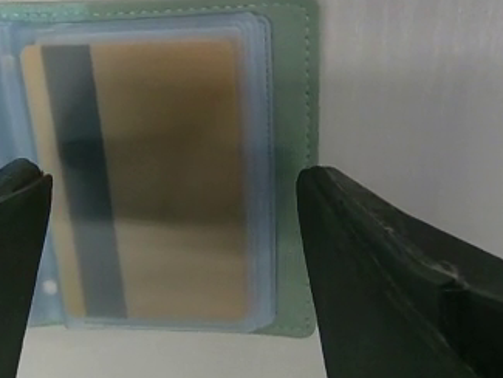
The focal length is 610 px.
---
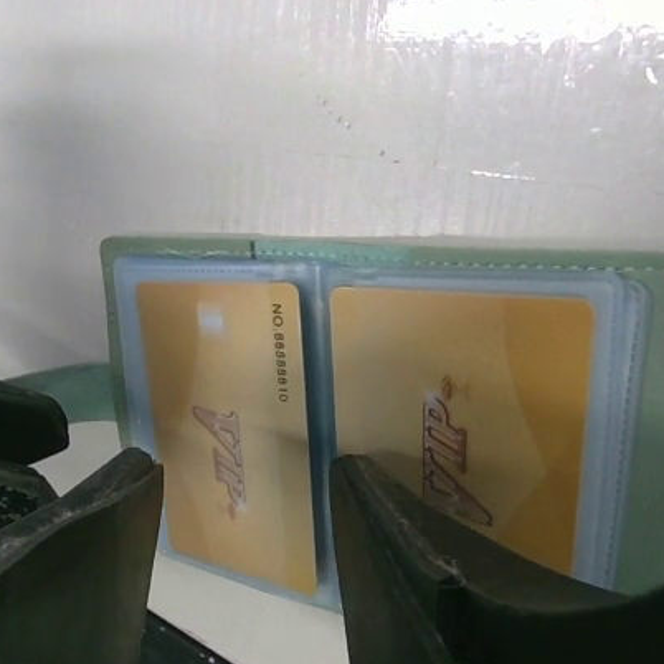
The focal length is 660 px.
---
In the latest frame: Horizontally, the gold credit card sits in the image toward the left.
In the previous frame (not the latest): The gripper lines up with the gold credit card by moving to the left.
